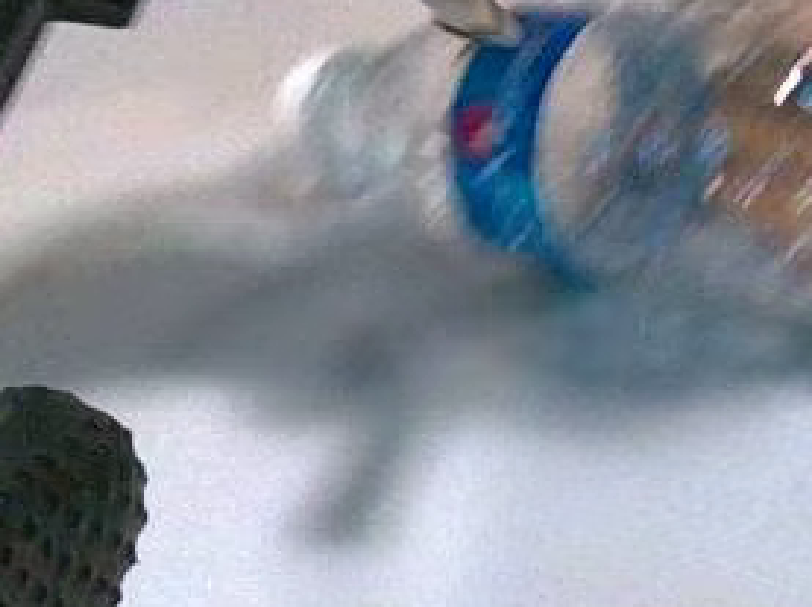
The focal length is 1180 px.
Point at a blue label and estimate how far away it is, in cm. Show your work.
Location: (508, 77)
Edge pixels: (513, 251), (521, 17)
Span in the image = √((521 - 513)² + (251 - 17)²) = 234 px
Real span ≈ 4.1 cm
Distance = focal length · real span / span in the image = 1180 · 4.1 / 234 = 20.7 cm
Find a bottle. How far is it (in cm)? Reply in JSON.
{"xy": [734, 148], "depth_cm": 17.9}
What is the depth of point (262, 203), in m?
0.268
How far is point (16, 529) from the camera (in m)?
0.078
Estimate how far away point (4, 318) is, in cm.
26.3
